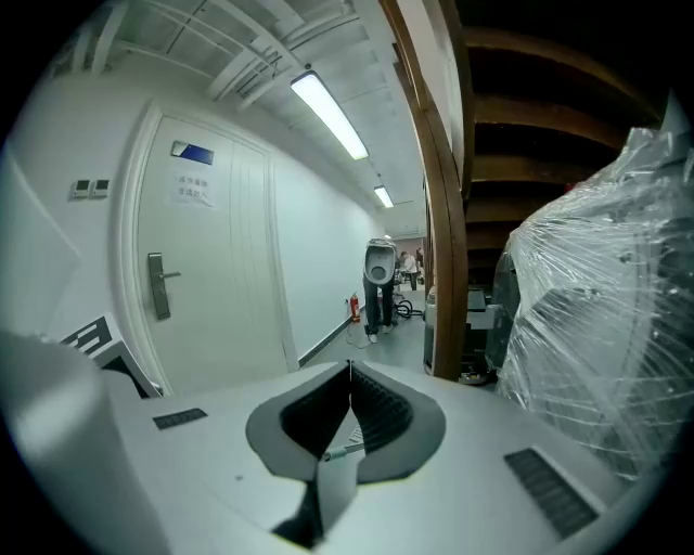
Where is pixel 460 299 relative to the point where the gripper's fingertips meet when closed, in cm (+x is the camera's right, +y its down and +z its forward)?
(63.2, 6.3, 69.7)

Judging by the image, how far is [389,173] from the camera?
308.6 centimetres

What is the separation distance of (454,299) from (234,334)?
60.79 inches

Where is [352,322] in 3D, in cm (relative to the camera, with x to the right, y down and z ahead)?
(8.8, 82.5, 301.6)

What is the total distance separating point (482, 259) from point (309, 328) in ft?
6.458

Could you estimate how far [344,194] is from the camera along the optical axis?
114.98 inches

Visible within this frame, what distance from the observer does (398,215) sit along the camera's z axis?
14.400ft

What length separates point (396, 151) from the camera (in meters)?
2.316

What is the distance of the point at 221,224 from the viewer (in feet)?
3.345

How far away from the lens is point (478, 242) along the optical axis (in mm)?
1007

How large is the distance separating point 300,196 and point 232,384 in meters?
2.070

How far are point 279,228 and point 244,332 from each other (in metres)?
1.042

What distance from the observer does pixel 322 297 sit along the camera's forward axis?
7.332 ft

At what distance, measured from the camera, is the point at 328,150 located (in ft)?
7.301

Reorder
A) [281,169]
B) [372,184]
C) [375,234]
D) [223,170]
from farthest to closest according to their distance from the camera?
[375,234]
[372,184]
[281,169]
[223,170]

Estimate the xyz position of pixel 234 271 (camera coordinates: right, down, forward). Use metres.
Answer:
(-0.888, -0.058, 1.126)

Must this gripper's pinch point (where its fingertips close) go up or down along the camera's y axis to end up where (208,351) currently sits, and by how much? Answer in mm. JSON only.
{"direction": "down", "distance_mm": 463}

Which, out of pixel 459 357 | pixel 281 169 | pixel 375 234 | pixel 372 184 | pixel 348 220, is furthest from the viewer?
pixel 375 234

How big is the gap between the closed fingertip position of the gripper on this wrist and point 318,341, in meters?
2.196

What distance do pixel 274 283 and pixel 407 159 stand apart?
3.102 metres

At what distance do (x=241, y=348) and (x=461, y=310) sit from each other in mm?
1591

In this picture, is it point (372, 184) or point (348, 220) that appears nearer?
point (348, 220)

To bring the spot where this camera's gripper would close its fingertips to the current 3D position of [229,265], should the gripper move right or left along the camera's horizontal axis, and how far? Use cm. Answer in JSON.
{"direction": "left", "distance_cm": 90.5}

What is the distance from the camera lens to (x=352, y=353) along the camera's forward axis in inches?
76.90

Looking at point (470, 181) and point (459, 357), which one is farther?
point (459, 357)

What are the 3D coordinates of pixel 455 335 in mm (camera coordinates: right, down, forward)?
(632, 333, 830)

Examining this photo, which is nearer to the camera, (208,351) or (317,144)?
(208,351)
